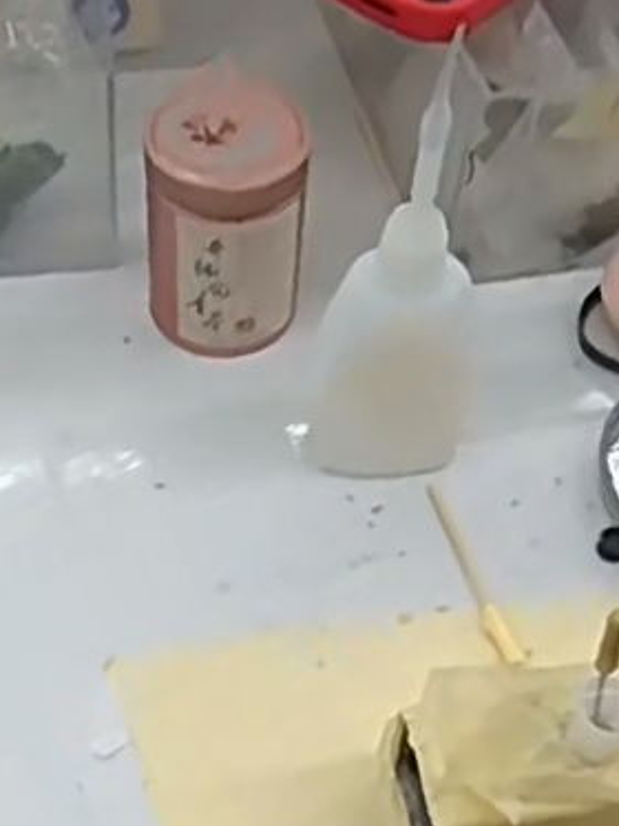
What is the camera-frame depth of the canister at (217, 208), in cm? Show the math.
Opposite edges: (226, 59), (226, 357)
Physical size across the view ≈ 8.5 cm
Size in the image = 357 − 59 = 298 px
Focal length ≈ 1320 px
Distance = focal length × physical size ÷ size in the image = 1320 × 8.5 ÷ 298 = 37.7 cm
